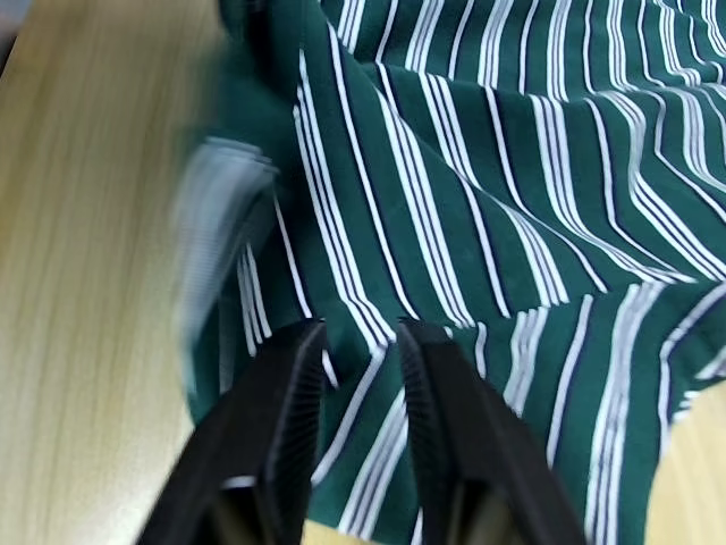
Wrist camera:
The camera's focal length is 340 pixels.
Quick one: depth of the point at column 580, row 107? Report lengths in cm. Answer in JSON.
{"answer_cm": 16.8}
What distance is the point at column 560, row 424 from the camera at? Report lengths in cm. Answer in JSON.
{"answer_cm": 13.4}
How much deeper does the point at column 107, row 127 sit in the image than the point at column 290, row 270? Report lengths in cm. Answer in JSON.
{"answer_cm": 2.4}
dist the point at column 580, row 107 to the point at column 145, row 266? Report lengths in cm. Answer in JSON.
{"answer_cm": 21.0}
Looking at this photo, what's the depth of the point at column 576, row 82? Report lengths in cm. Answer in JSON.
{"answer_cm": 18.8}
